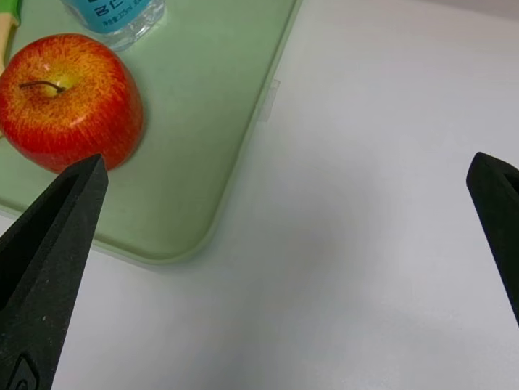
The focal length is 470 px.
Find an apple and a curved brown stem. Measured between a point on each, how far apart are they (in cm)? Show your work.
Apple: pixel (69, 114), depth: about 24.1 cm
Curved brown stem: pixel (36, 83), depth: about 24.2 cm
Offset across the image: about 2.4 cm
Depth offset = 24.2 - 24.1 = 0.1 cm
Distance = sqrt(offset across the image^2 + depth offset^2) = sqrt(2.4^2 + 0.1^2) = 2.4 cm
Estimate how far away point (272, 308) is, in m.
0.269
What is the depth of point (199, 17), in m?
0.331
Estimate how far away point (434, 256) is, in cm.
26.7
